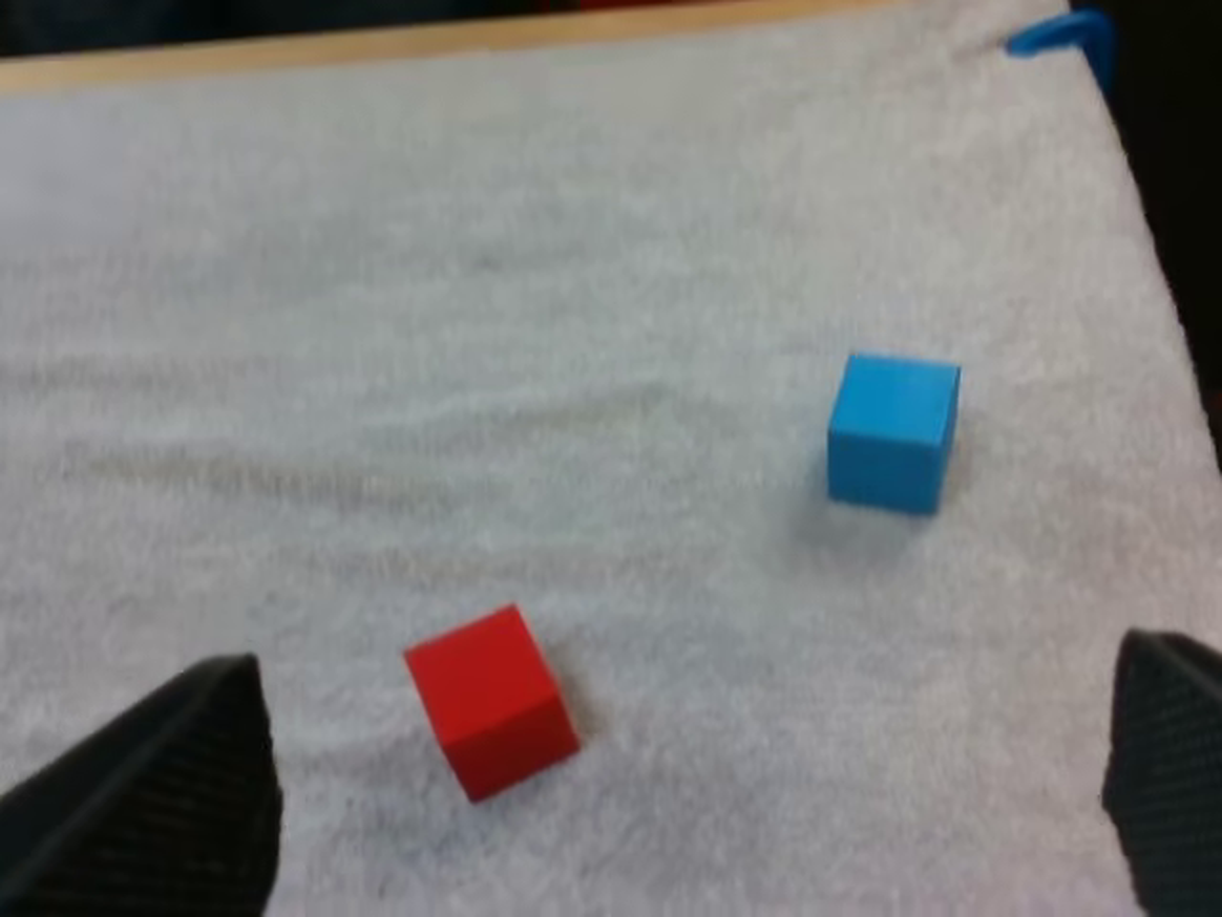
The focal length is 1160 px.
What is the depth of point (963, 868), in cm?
33.8
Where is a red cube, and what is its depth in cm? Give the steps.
Position in the image: (491, 702)
Opposite edges: (461, 627), (526, 778)
Apparent size = sqrt((526 - 461)^2 + (778 - 627)^2) = 164 px
Actual size: about 5.2 cm
Distance = focal length * actual size / apparent size = 1160 * 5.2 / 164 = 36.8 cm
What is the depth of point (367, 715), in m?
0.396
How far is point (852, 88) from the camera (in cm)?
60.5
